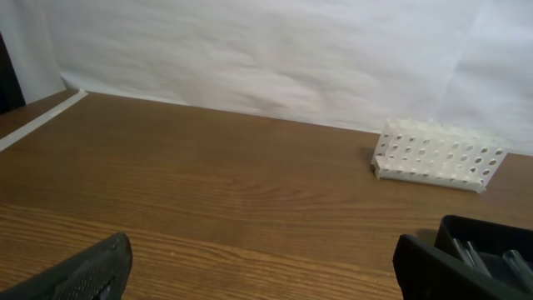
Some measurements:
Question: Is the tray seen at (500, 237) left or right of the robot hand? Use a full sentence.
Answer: The side of the gripper that the tray seen at (500, 237) is on is the right.

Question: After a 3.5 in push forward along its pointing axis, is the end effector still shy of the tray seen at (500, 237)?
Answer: Yes.

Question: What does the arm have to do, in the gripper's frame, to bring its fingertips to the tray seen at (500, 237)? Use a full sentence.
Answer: The hand-frame displacement from the fingertips to the tray seen at (500, 237) is 10.9 in to the right, 6.4 in down and 7.4 in forward.

